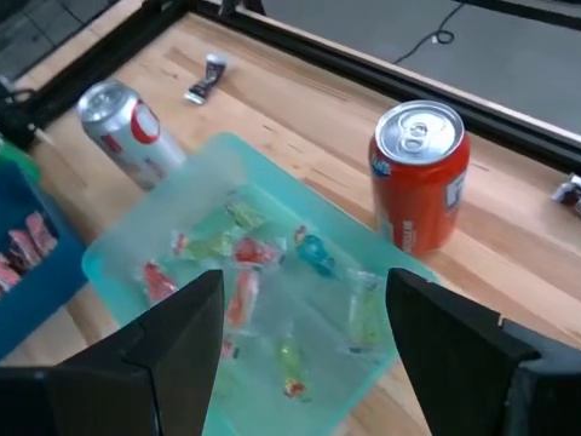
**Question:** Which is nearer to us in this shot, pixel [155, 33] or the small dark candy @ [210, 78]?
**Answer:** the small dark candy @ [210, 78]

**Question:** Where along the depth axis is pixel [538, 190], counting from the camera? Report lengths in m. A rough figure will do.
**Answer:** ~0.35 metres

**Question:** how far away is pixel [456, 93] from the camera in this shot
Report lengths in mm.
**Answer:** ~405 millimetres

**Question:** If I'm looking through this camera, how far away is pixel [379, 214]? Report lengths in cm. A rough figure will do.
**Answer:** ~31 centimetres

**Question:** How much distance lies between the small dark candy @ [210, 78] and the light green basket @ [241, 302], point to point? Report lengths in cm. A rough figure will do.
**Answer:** ~33 centimetres

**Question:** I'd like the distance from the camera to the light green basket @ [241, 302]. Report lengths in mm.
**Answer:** ~346 millimetres

